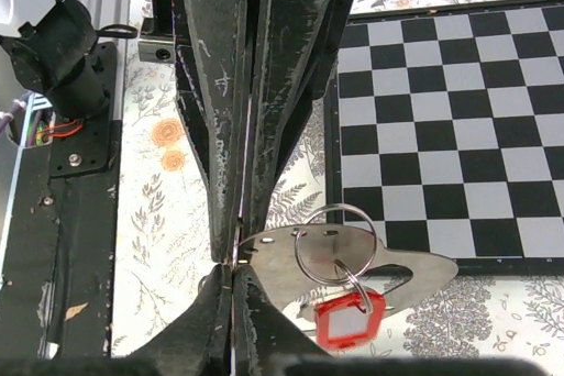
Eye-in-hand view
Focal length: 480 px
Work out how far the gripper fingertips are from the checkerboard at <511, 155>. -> 38.3 centimeters
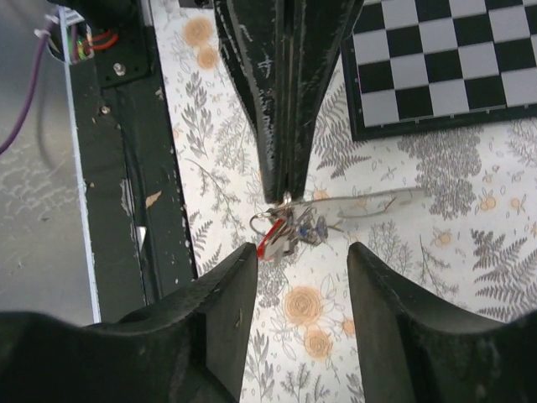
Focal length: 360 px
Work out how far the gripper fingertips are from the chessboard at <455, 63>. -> 32.8 centimeters
